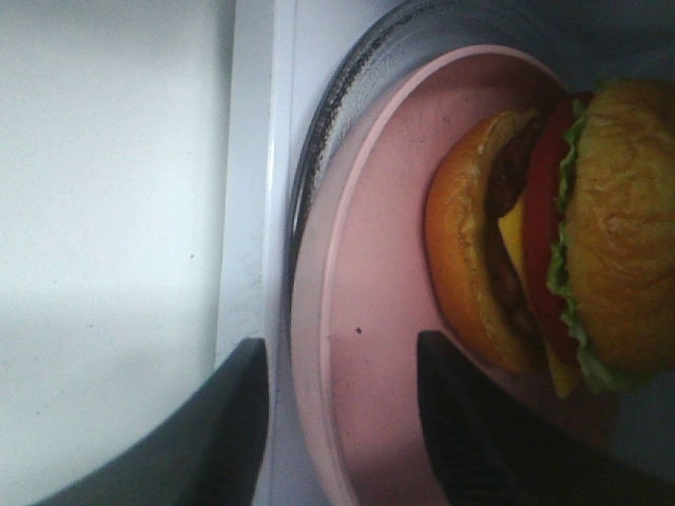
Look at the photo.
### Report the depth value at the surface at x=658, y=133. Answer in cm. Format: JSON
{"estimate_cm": 15.2}

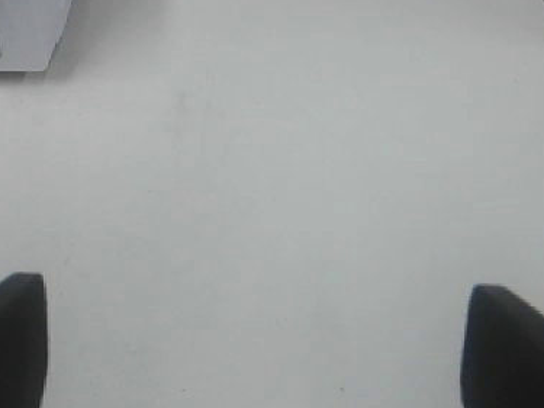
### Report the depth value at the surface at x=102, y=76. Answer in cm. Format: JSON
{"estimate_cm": 52.9}

